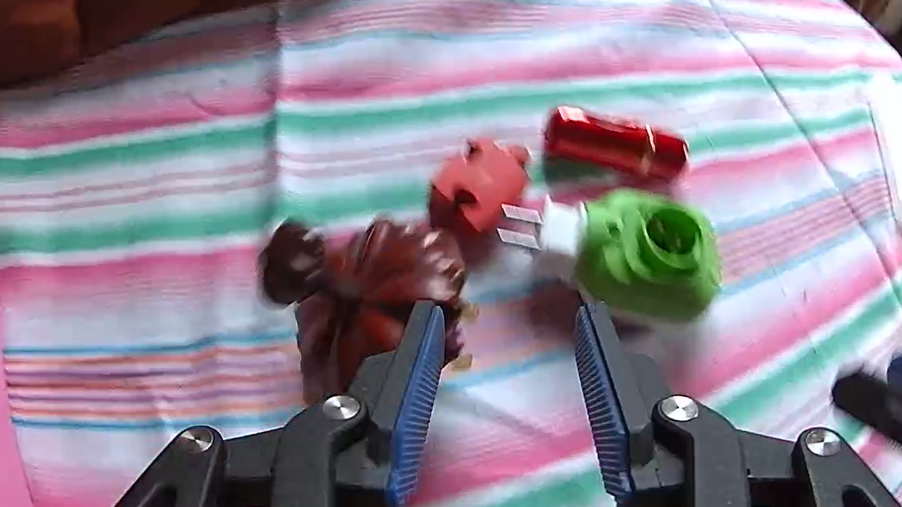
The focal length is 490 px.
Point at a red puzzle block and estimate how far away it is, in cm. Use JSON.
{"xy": [472, 185], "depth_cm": 20.5}
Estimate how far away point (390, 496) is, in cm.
6.3
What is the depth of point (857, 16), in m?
0.478
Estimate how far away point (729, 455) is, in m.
0.063
